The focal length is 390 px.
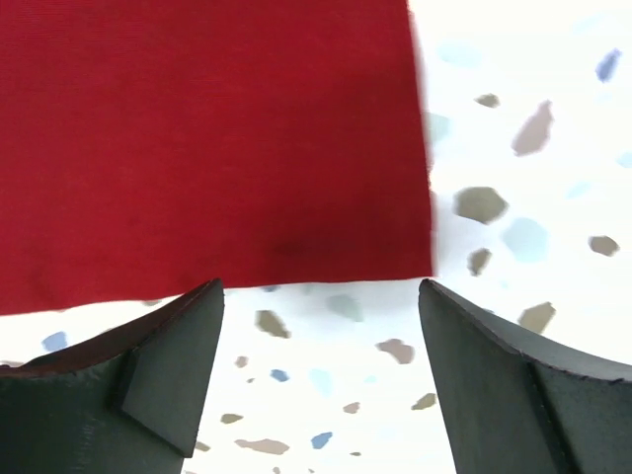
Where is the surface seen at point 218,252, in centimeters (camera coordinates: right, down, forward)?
(-4.7, 0.4, 17.3)

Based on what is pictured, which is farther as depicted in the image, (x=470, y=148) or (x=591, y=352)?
(x=591, y=352)

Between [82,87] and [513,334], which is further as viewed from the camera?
[82,87]

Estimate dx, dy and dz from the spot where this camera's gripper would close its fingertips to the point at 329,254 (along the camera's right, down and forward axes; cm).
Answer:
(0.4, -1.3, 2.2)

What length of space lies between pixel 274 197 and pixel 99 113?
0.253ft

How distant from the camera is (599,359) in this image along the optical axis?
7.5 cm

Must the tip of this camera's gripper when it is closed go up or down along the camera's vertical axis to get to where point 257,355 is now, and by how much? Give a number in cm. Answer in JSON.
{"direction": "down", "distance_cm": 3.8}

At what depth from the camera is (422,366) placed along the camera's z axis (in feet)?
0.63

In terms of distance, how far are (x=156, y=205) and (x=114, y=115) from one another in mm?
39

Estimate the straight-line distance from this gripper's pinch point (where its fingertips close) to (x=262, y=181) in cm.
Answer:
5.1

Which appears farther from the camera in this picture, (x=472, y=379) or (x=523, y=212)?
(x=523, y=212)

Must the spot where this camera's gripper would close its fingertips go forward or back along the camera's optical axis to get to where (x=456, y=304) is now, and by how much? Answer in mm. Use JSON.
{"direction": "back", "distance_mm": 35}

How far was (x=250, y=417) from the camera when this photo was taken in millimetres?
211

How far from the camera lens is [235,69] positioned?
0.15 m

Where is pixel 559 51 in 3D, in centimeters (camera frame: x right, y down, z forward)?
(8.5, -6.9, 13.9)

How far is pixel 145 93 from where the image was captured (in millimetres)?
150

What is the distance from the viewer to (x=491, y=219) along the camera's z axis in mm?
163

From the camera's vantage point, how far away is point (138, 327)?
9.6 cm

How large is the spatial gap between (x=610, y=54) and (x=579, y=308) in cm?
10.6

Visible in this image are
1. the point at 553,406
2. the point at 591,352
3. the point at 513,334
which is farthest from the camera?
the point at 591,352

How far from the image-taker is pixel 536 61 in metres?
0.14

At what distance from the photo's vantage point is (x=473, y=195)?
0.525 ft

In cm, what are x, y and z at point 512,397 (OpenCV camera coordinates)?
(3.7, 3.0, 7.6)

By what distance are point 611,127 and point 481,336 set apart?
11.4 centimetres

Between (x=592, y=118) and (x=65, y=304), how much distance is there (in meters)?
0.24

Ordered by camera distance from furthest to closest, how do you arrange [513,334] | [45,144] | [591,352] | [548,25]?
[591,352], [45,144], [548,25], [513,334]

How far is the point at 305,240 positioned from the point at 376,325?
0.06m
